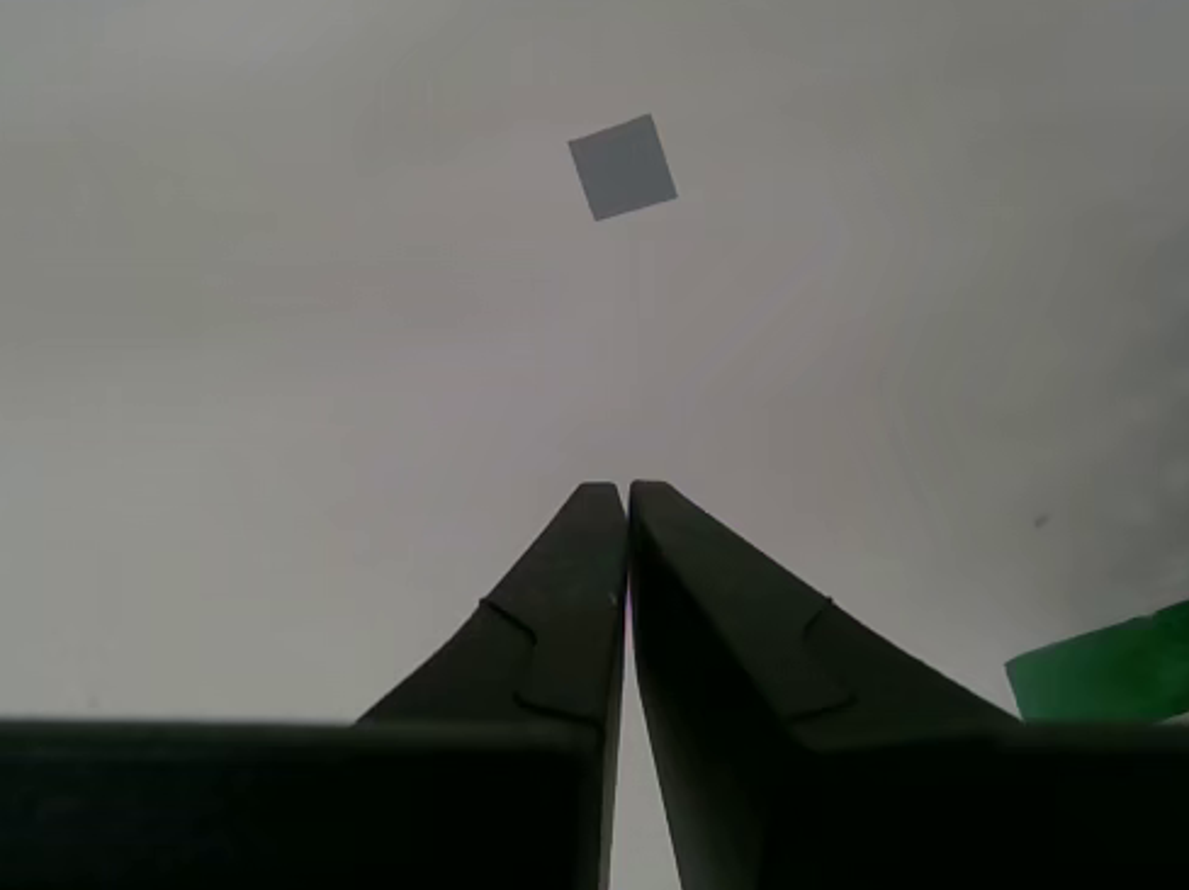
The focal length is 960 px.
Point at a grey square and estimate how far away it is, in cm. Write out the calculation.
Pixel: (621, 164)
Edges: (581, 183), (664, 155)
Span in the image = sqrt((664 - 581)**2 + (183 - 155)**2) = 88 px
Real span ~ 2.3 cm
Depth = focal length * real span / span in the image = 960 * 2.3 / 88 = 25.1 cm
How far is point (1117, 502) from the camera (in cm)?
24.4
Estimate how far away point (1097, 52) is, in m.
0.252
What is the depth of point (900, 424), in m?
0.246
